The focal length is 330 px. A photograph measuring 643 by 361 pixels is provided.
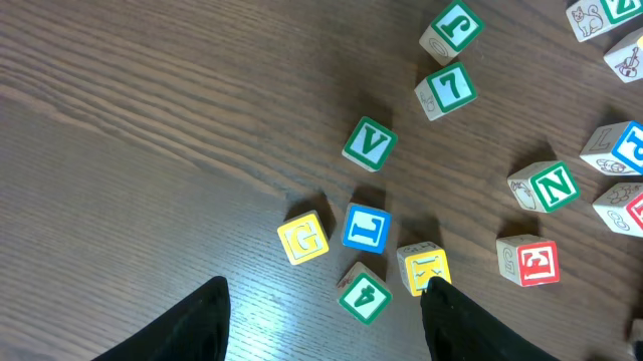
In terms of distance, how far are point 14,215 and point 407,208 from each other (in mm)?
325

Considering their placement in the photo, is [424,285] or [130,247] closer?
[424,285]

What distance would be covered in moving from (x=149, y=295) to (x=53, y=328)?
84mm

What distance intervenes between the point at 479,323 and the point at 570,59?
0.293 meters

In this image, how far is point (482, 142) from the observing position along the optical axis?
26.7cm

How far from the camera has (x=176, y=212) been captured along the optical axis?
0.268m

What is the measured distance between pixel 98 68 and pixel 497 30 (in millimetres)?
331

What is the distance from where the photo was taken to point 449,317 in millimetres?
75

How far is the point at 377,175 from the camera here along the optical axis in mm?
267

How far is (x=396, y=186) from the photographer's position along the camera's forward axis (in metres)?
0.267

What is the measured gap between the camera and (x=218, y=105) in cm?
26.7

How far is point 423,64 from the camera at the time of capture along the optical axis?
0.875 feet

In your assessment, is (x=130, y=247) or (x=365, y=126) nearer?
(x=365, y=126)

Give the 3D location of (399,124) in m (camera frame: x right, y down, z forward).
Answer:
(0.062, -0.046, 0.267)

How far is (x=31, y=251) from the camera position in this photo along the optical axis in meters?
0.268

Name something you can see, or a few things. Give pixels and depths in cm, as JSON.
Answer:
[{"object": "blue block", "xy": [366, 227], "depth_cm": 23.7}, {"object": "yellow block", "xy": [425, 267], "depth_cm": 23.7}, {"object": "red block", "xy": [527, 260], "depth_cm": 23.7}]

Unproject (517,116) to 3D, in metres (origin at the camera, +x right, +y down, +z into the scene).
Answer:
(0.159, -0.053, 0.267)

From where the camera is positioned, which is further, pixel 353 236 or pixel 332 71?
pixel 332 71
